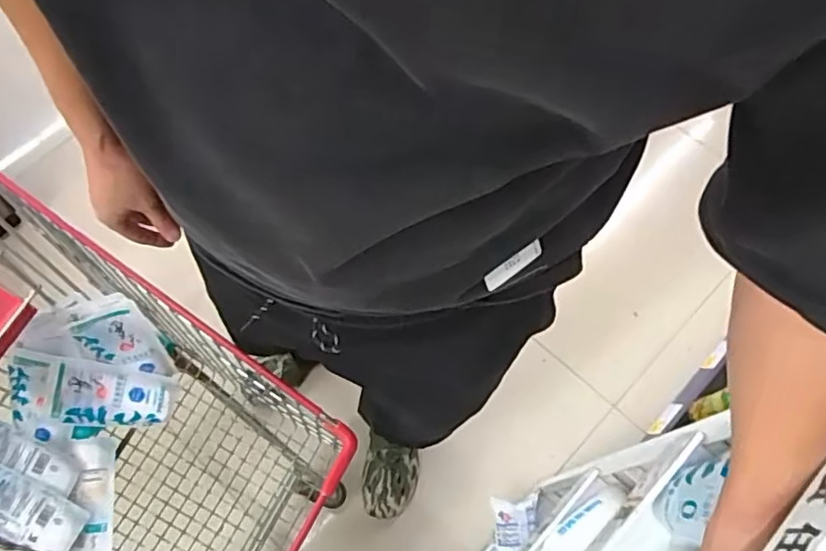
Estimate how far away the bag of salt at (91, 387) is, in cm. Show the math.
Endpoints: (8, 380), (172, 406)
Actual span ≈ 26.9 cm
Apparent span = sqrt((172 - 8)^2 + (406 - 380)^2) = 166 px
Focal length ≈ 600 px
Distance = focal length * actual span / apparent span = 600 * 26.9 / 166 = 97.2 cm
